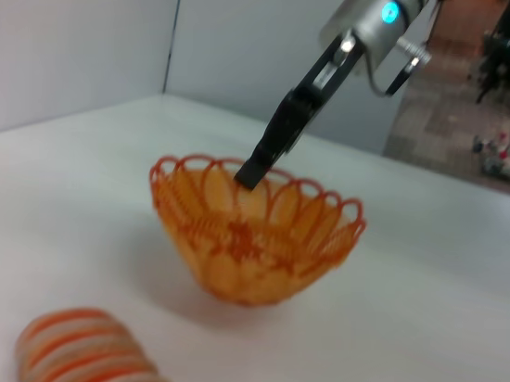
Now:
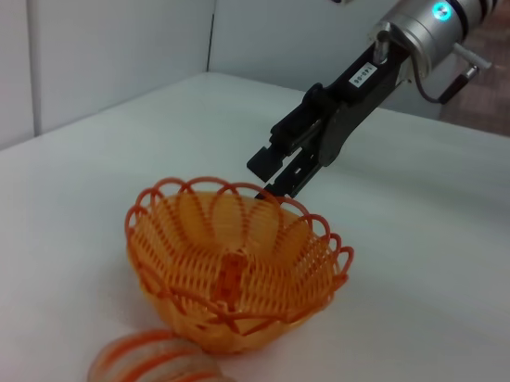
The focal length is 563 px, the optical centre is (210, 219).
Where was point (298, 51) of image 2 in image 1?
[255, 80]
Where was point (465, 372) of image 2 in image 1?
out of view
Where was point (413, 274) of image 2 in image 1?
[342, 291]
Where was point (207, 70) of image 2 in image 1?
[163, 92]
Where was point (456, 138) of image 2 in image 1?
[398, 172]
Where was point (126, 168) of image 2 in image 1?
[75, 175]
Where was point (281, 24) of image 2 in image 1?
[240, 53]
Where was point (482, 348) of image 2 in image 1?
[400, 361]
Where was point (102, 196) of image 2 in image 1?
[47, 199]
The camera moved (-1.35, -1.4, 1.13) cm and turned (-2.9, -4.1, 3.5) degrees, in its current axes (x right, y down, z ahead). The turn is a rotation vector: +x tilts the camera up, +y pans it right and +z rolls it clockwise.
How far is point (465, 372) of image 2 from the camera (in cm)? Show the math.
Same point in image 1: out of view, so can't triangulate
Estimated depth: about 32.8 cm
